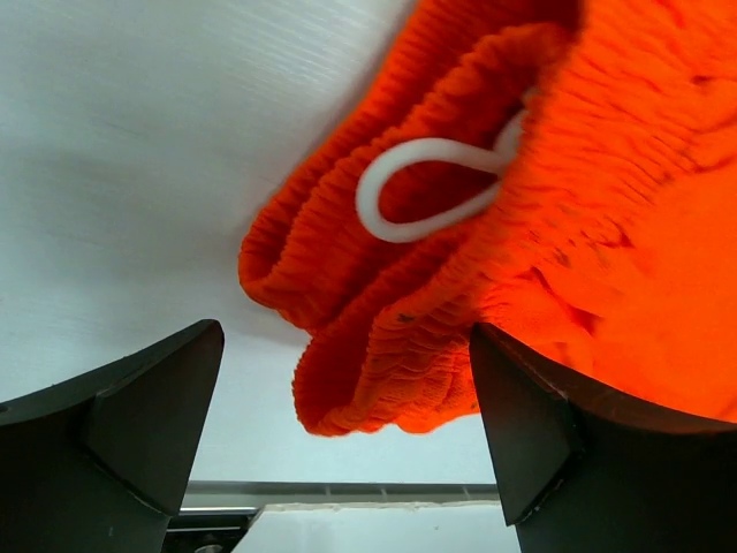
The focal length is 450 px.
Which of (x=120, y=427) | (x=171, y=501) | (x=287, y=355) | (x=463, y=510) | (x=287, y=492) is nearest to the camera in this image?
(x=120, y=427)

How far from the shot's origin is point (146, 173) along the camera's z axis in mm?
143

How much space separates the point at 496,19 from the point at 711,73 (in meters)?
0.060

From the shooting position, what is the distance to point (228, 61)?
4.94 inches

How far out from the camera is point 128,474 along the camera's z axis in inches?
3.65

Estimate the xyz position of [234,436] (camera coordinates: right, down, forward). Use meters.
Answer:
(-0.072, 0.090, 0.260)

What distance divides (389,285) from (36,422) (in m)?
0.098

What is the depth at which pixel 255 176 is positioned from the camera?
151mm

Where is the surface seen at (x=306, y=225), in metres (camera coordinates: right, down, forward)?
(-0.017, -0.017, 0.142)

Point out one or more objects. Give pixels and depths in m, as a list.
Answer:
- gathered waistband (380, 335): 0.137 m

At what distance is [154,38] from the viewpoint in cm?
11.8

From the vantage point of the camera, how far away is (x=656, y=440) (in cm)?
5.4

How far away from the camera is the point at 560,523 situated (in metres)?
0.082

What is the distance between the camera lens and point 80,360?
193mm

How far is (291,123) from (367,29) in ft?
0.116

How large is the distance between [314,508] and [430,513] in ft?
0.394

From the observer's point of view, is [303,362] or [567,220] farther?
[303,362]

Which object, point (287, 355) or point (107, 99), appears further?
point (287, 355)
